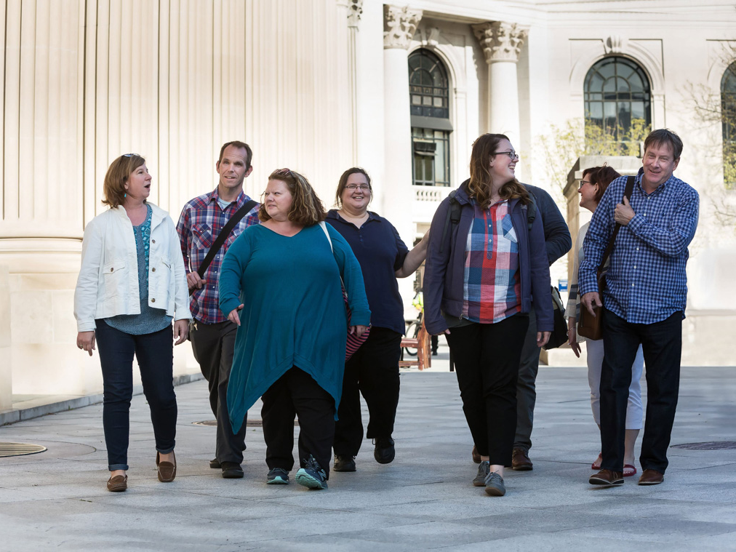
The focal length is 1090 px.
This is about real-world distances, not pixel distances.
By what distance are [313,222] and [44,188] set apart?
7224mm

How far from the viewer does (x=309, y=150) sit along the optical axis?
1890 centimetres

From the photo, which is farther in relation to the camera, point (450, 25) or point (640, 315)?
point (450, 25)

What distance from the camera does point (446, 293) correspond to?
5.89m

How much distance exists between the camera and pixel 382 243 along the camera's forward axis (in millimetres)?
6652

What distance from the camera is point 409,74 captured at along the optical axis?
150 ft

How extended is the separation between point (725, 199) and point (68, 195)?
37.8 m

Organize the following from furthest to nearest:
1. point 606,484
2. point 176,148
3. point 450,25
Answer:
point 450,25 → point 176,148 → point 606,484

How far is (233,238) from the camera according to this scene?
6.64m

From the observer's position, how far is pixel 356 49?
95.4 feet

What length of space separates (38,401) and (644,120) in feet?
128

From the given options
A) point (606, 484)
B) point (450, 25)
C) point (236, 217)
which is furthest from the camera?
point (450, 25)

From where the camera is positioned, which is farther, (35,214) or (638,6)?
(638,6)

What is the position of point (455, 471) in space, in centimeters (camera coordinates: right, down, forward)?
(51, 114, 635)

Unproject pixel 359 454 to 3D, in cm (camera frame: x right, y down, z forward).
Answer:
(-6, 119, 728)

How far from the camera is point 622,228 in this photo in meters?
5.93

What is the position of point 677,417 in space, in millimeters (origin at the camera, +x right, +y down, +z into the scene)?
(2723, 1242, 9613)

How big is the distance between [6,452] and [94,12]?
7.52 meters

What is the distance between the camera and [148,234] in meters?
5.97

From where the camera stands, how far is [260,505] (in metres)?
5.15

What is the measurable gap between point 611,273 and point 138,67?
9362 millimetres

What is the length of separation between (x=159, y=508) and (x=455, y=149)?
137 feet

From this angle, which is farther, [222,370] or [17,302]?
[17,302]
